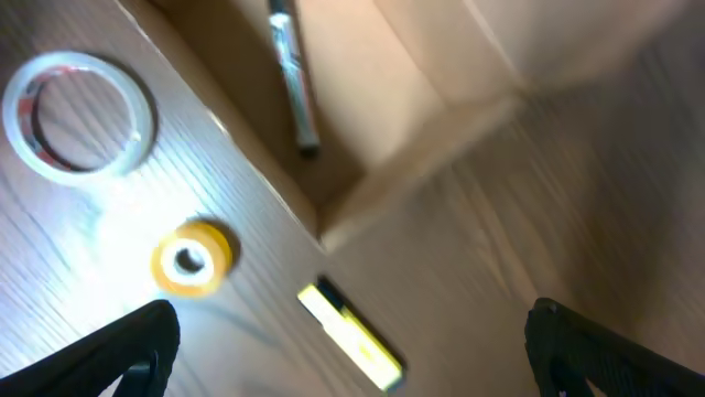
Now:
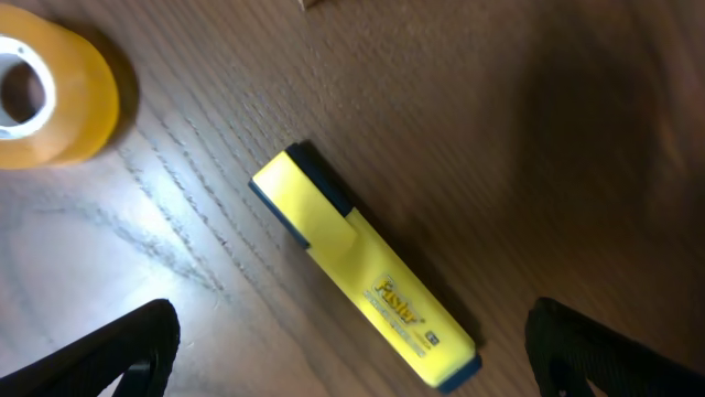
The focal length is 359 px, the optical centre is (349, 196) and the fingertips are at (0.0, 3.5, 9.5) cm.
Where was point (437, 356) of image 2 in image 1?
[386, 377]
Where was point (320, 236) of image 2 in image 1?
[328, 321]
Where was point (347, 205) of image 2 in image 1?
[341, 305]
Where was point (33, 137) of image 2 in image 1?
[203, 284]
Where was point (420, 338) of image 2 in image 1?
[377, 368]
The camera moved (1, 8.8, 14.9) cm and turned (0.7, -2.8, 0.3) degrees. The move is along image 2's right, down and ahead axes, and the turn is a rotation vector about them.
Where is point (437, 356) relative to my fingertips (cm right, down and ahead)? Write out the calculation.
Same point in image 1: (386, 377)
Lens distortion: small
With the camera's turn undone = (386, 377) rotated by (-0.7, 2.8, -0.3) degrees = (405, 383)
Disparity in x = 405 − 437 = -32 px
Pixels from centre = 405 − 349 = 56 px
Depth = (focal length × move right − pixels from centre × move ahead) / disparity = (359 × 1 − 56 × 14.9) / (-32) = (359 − 834.4) / (-32) = -475.4 / (-32) = 14.9 cm
Right of the camera = (x − centre x) × depth / focal length = (437 − 349) × 14.9 / 359 = 3.7 cm
Down from the camera = (y − centre y) × depth / focal length = (356 − 196) × 14.9 / 359 = 6.6 cm
Offset = (right, down, depth) − fingertips = (3.7, 6.6, 14.9) − (0.0, 3.5, 9.5) = (3.7, 3.1, 5.4) cm
Between the fingers? no
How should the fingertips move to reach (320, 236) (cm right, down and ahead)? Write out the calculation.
Same point in image 1: (328, 321)
Lens distortion: small
With the camera's turn undone = (328, 321) rotated by (-0.7, 2.8, -0.3) degrees = (346, 326)
Disparity in y = 326 − 236 = 90 px
Pixels from centre = 326 − 196 = 130 px
Depth = (focal length × move down − pixels from centre × move ahead) / disparity = (359 × 8.8 − 130 × 14.9) / 90 = (3159.2 − 1937) / 90 = 1222.2 / 90 = 13.6 cm
Right of the camera = (x − centre x) × depth / focal length = (320 − 349) × 13.6 / 359 = -1.1 cm
Down from the camera = (y − centre y) × depth / focal length = (236 − 196) × 13.6 / 359 = 1.5 cm
Offset = (right, down, depth) − fingertips = (-1.1, 1.5, 13.6) − (0.0, 3.5, 9.5) = (-1.1, -2.0, 4.1) cm
Between the fingers? no
